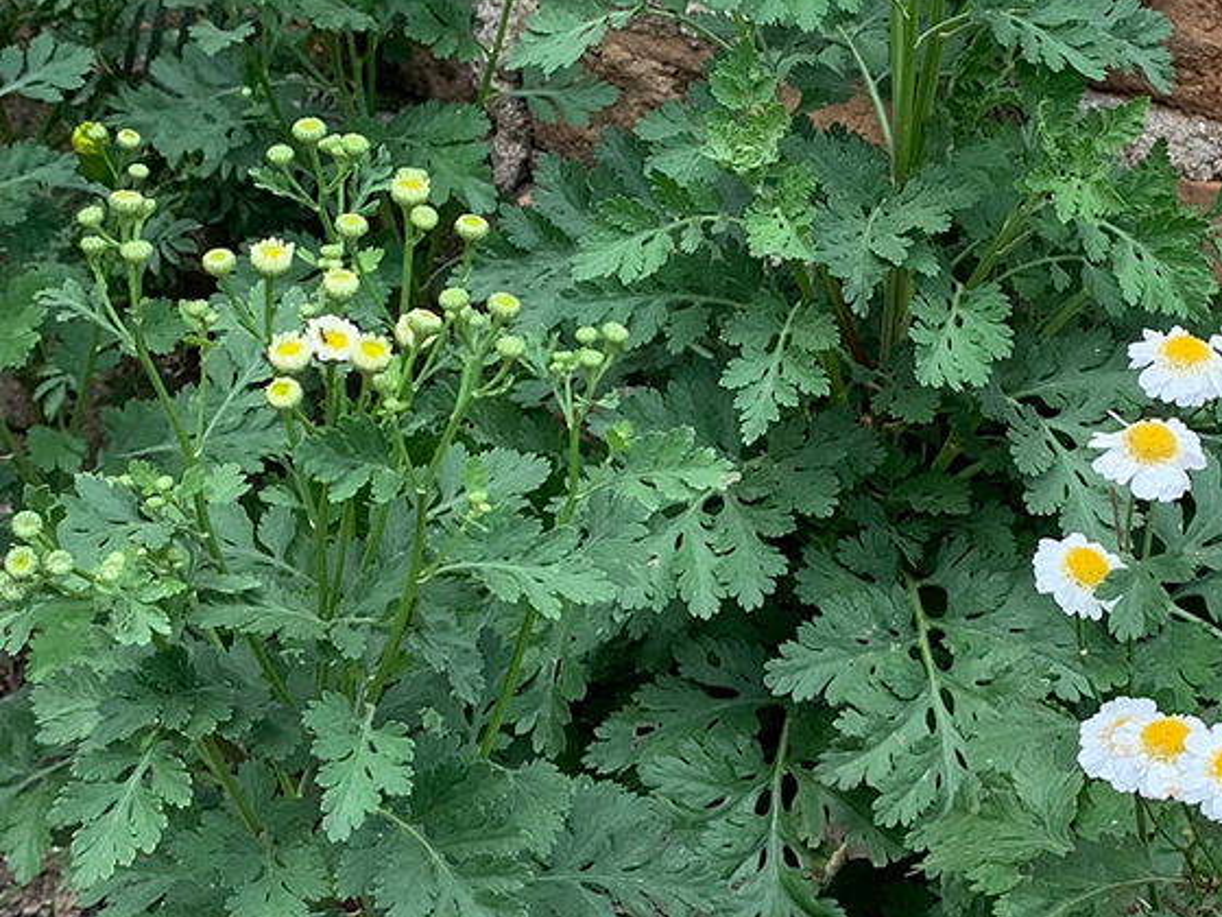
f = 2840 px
The camera is separated from the flower cluster located at column 1181, row 765 by 0.74 m.
Between the green leaf located at column 356, row 760 and the surface at column 638, row 658, the one that comes first in depth is the green leaf located at column 356, row 760.
The extra depth of the surface at column 978, row 167 over the surface at column 153, row 701 is 0.17 m.
The camera's distance to the surface at column 612, row 841 comes out to 0.85 m.
